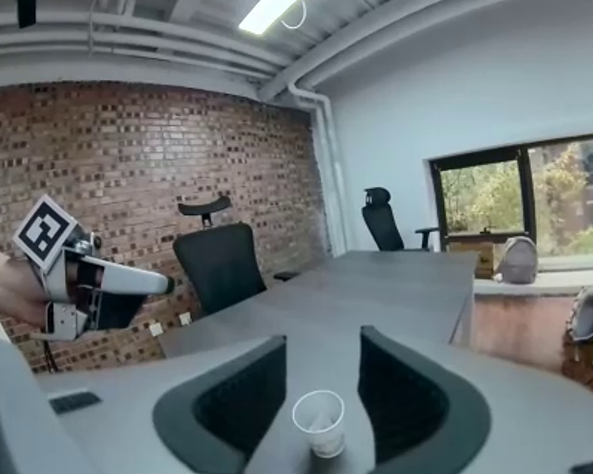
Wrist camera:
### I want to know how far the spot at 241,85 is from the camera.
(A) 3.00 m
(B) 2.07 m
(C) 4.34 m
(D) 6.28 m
B

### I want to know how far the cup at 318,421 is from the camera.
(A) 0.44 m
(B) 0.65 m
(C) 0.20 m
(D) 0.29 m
D

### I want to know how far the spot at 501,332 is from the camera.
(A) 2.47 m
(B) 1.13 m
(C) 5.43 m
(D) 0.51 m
B

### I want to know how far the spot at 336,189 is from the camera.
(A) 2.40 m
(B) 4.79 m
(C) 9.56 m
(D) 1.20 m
A

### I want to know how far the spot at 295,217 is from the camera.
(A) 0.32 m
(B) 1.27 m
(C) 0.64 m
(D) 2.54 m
D

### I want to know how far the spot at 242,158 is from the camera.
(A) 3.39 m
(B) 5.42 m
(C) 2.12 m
C

